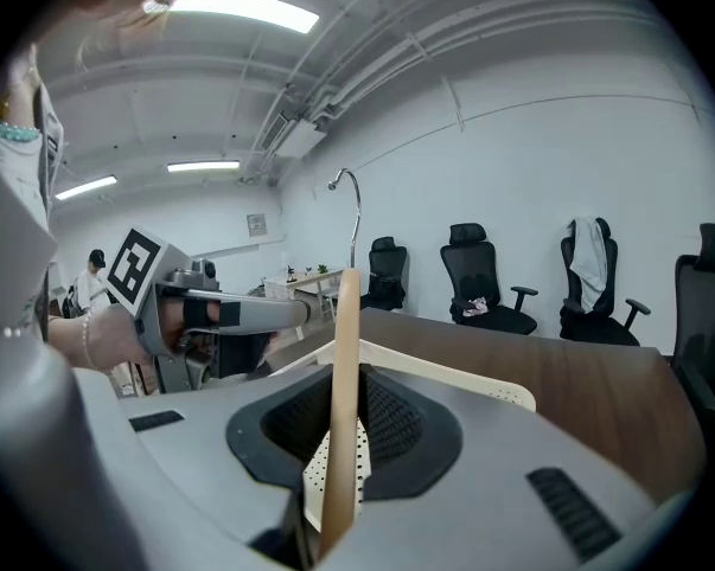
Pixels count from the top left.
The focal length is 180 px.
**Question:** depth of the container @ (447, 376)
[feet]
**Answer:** 0.8 feet

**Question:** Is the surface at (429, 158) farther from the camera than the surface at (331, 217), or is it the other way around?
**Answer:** the surface at (331, 217)

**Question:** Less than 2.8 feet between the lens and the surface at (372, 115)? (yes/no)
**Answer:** no

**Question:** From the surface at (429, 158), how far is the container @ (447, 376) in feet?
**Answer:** 6.8 feet

